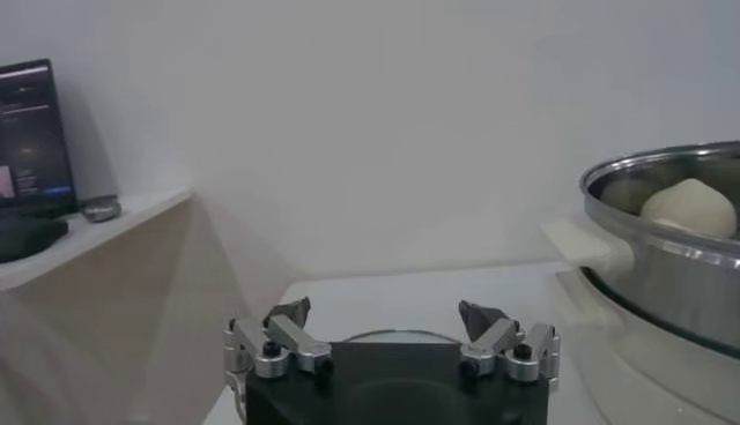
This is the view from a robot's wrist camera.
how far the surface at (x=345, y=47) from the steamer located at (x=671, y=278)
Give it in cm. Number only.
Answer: 53.7
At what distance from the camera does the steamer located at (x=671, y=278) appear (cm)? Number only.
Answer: 24.4
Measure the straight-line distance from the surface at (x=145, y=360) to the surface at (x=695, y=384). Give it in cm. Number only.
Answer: 102.2
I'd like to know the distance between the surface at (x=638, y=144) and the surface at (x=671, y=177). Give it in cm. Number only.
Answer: 22.4
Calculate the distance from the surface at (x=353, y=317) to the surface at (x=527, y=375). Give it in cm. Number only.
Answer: 47.2
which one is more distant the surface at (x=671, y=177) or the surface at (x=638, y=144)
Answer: surface at (x=638, y=144)
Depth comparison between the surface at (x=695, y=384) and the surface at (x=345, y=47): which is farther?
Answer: surface at (x=345, y=47)
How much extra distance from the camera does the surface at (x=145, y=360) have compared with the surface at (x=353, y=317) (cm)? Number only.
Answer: 30.3
